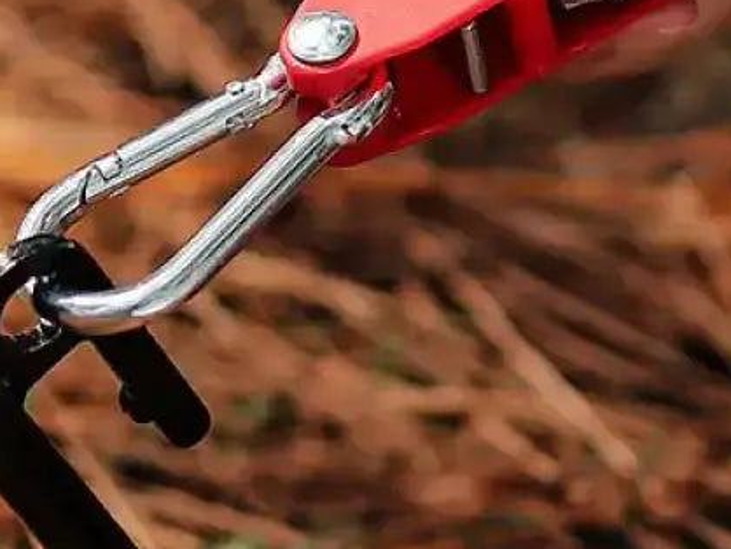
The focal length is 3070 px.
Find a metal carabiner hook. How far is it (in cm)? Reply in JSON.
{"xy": [222, 221], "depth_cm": 52.2}
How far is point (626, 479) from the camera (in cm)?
68.0
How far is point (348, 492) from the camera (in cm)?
67.6
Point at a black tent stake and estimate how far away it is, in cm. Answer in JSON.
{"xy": [70, 509], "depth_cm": 52.4}
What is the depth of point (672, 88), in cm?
76.8
